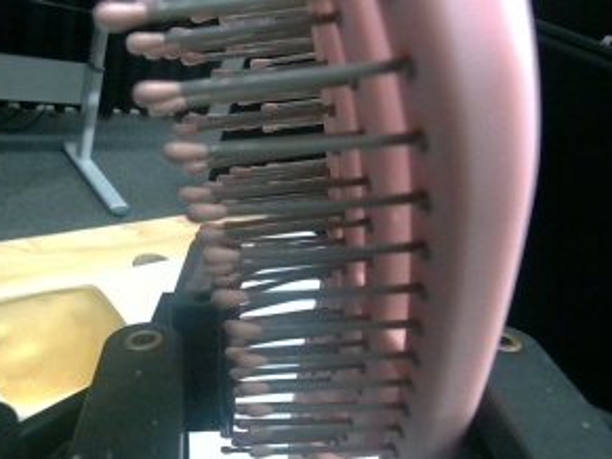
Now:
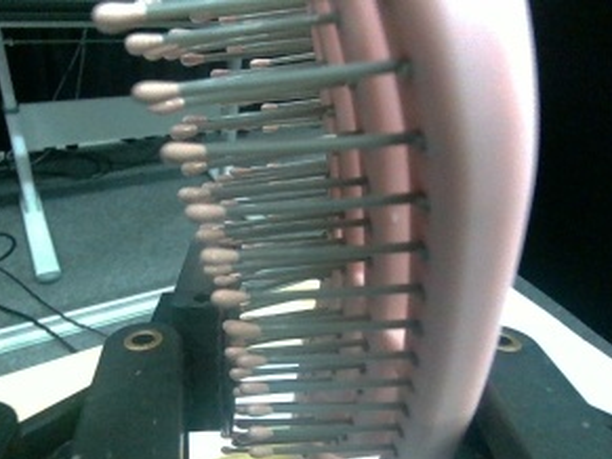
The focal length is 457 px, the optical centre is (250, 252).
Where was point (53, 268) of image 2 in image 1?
out of view
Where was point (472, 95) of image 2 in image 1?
on the gripper
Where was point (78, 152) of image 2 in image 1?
out of view
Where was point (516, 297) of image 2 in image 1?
hidden
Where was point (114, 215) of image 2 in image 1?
out of view
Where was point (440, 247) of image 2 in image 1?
on the gripper
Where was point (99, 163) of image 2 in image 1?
out of view
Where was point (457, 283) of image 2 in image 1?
on the gripper
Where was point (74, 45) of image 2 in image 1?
out of view
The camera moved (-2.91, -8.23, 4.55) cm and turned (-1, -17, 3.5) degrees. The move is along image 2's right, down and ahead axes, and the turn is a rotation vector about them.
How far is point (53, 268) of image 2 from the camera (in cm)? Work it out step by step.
In image 1: out of view, so can't triangulate
Estimated depth ≈ 133.2 cm
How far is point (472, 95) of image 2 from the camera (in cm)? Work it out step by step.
In image 1: it moves with the camera, so can't triangulate
Estimated depth ≈ 4.5 cm
